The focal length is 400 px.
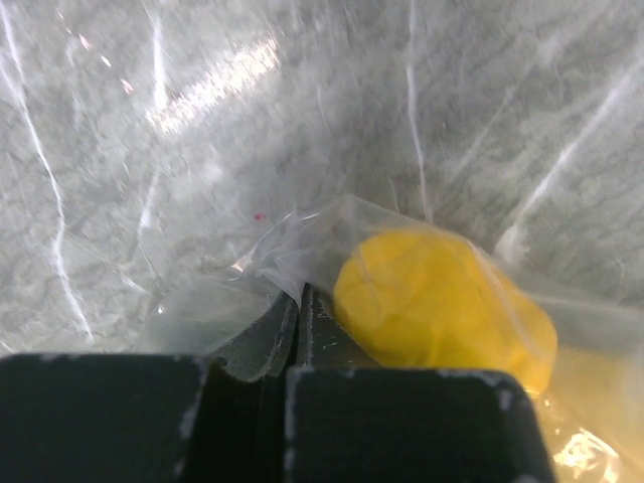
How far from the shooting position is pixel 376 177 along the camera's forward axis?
134 millimetres

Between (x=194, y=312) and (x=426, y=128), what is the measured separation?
0.111m

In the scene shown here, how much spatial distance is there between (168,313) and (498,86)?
14.4cm

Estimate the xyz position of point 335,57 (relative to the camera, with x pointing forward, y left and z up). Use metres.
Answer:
(0.118, -0.004, 0.056)

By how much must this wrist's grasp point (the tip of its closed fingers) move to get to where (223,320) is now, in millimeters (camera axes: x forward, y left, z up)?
(10, 33, -13)

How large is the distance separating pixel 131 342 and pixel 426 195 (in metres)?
0.133

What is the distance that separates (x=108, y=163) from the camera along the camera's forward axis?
132 millimetres

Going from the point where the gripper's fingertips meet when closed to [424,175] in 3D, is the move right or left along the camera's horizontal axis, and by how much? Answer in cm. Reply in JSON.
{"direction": "right", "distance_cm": 4.1}

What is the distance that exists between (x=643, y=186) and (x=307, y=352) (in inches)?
5.24

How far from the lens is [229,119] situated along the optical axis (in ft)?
0.412

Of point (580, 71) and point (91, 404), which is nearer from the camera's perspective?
point (91, 404)

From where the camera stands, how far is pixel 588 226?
0.464 ft

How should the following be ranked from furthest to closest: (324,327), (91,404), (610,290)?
(610,290) → (324,327) → (91,404)

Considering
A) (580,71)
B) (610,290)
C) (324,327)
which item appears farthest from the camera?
(610,290)

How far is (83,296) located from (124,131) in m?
0.071

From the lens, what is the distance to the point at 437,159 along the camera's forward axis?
131 millimetres

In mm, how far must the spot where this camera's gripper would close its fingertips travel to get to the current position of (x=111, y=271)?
75

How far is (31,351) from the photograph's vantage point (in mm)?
167

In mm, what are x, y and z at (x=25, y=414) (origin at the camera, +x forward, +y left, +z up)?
(31, 23, -13)

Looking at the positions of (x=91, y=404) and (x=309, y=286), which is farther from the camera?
(x=309, y=286)

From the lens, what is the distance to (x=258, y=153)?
0.130 m

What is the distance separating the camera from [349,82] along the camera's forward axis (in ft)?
0.397

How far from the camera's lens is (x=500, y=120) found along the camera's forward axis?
12.6 cm

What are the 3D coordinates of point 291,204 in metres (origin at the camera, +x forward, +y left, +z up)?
(0.138, 0.010, 0.014)

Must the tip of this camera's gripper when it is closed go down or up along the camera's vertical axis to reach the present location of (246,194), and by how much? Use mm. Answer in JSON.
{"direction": "up", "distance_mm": 35}

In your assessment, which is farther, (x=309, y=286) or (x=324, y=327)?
(x=309, y=286)
